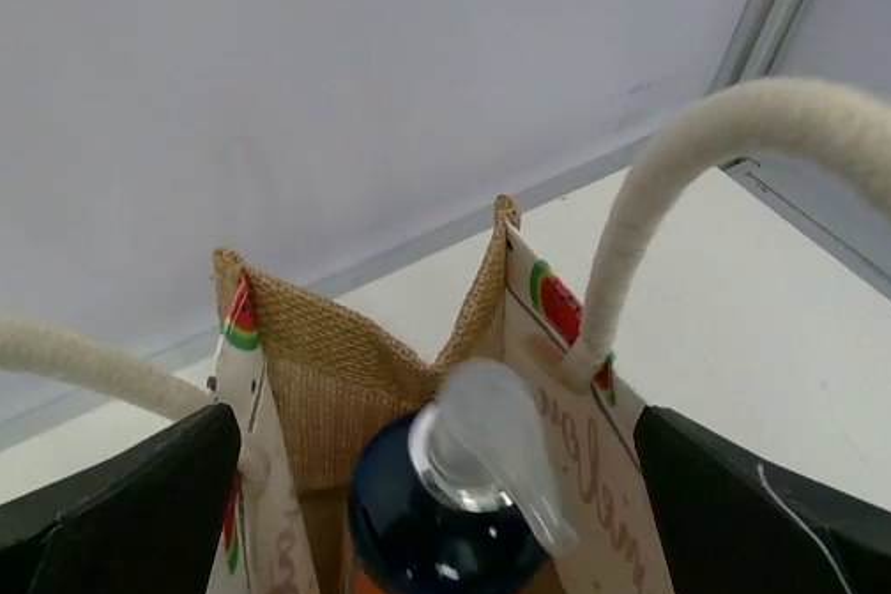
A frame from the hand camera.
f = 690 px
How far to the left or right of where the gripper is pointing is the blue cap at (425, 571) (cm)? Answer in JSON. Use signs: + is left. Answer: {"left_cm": 0.4}
